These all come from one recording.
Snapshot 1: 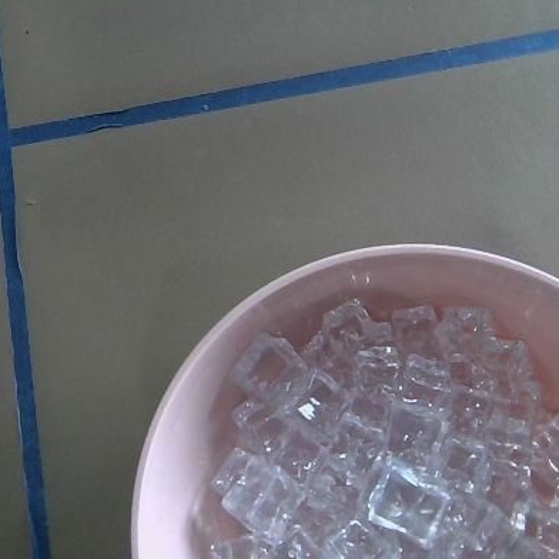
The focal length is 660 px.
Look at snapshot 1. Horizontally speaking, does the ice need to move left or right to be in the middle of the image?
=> Left.
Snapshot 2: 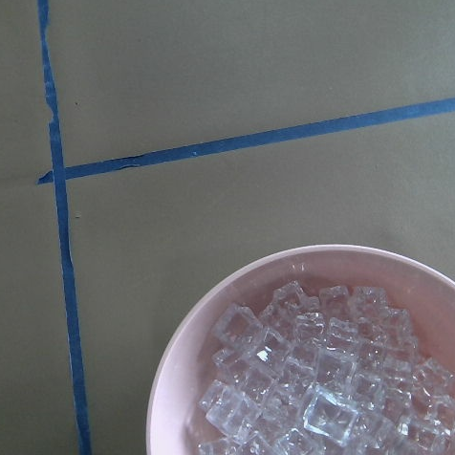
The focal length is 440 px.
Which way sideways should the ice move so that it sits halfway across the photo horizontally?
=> Left.
